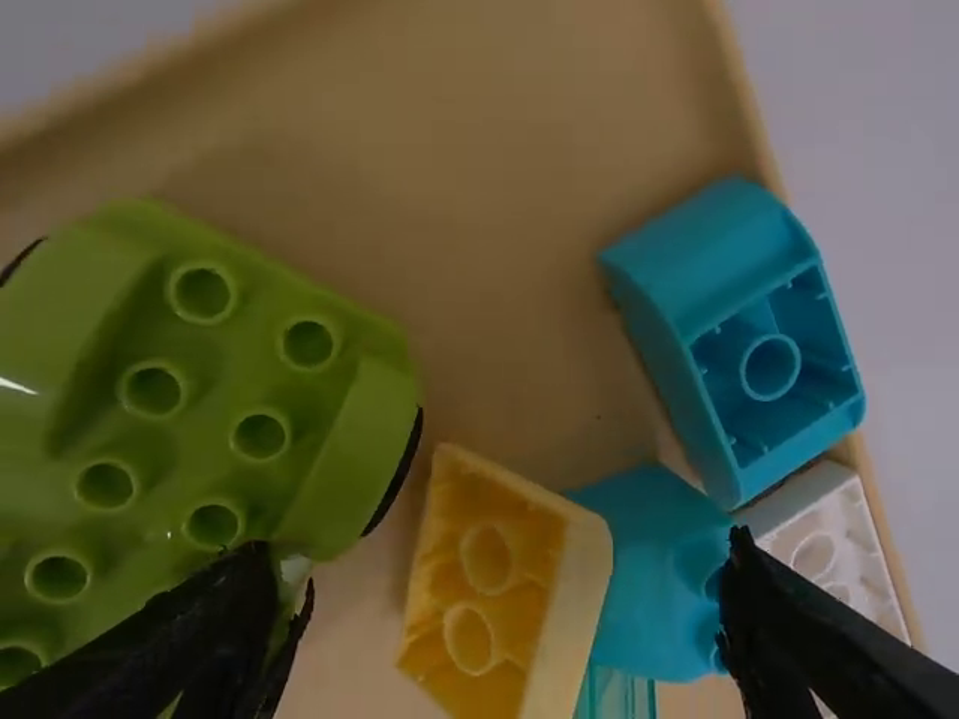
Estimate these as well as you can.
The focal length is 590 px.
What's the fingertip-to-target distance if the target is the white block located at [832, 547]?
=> approx 9.3 centimetres
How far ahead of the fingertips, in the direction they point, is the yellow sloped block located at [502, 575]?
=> Around 0.9 centimetres to go.
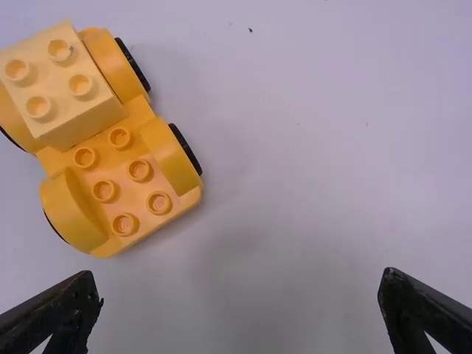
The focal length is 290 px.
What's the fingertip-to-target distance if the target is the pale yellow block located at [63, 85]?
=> approx 9.5 centimetres
